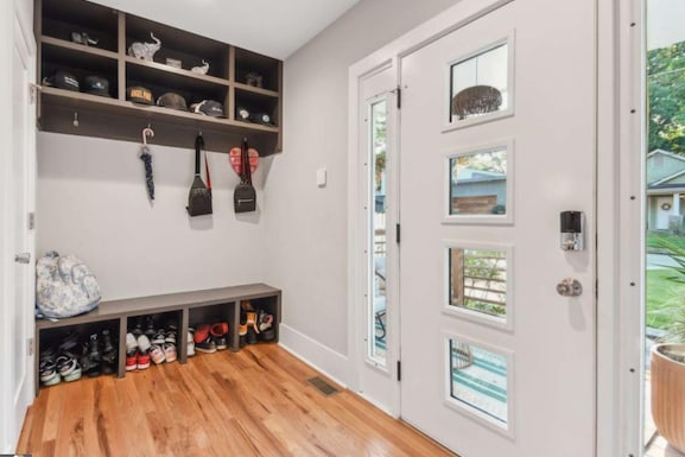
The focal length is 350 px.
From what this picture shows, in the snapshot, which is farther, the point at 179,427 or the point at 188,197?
the point at 188,197

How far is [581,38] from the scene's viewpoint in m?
1.21

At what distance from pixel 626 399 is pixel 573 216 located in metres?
0.60

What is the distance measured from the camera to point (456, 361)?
1.66 m

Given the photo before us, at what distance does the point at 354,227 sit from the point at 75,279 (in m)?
1.93

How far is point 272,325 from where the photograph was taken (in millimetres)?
3115

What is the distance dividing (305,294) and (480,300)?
1.51 meters

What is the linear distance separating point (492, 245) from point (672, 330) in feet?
1.97

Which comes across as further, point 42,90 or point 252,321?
point 252,321

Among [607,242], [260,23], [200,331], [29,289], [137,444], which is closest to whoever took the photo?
[607,242]

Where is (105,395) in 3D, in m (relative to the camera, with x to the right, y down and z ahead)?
(-1.45, 1.02, 2.12)

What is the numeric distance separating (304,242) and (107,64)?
6.21 ft

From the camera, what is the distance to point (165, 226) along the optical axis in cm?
293

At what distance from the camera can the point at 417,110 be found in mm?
1811

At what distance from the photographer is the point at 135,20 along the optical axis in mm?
2397

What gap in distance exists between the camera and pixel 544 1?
131 cm

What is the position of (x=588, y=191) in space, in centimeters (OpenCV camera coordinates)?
(83, -12, 120)

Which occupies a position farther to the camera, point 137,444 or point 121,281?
point 121,281

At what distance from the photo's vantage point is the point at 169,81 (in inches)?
108

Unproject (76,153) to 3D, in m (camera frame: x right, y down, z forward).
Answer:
(-1.98, -0.55, 2.56)

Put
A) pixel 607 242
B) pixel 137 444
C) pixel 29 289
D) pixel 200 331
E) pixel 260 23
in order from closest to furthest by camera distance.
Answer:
pixel 607 242 → pixel 137 444 → pixel 29 289 → pixel 260 23 → pixel 200 331

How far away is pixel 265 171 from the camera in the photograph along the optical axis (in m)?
3.32

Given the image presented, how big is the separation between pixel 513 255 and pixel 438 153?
59cm
